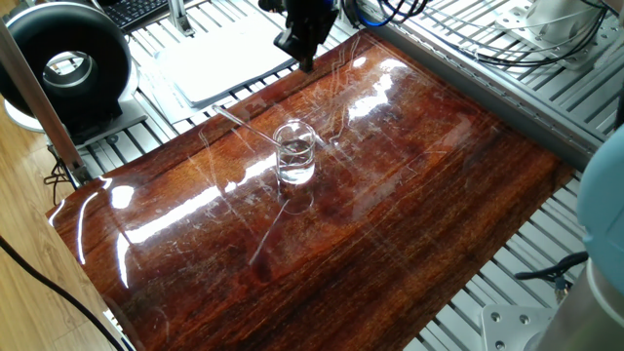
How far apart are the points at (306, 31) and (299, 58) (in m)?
0.05
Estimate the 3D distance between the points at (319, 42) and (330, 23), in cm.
3.3
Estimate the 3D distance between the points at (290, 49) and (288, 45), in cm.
1.1
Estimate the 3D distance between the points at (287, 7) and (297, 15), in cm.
2.0
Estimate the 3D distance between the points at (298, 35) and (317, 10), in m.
0.06
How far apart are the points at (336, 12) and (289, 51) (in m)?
0.11
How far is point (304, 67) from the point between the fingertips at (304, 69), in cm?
1.6
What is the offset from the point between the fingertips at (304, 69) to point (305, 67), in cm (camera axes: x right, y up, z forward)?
0.2, -0.1, -1.7
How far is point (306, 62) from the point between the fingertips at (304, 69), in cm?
2.7
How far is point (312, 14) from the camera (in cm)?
62.7
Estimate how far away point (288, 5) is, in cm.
63.1
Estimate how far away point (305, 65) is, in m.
0.74
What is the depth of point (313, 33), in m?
0.69
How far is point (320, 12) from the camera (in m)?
0.63
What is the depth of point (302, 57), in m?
0.72
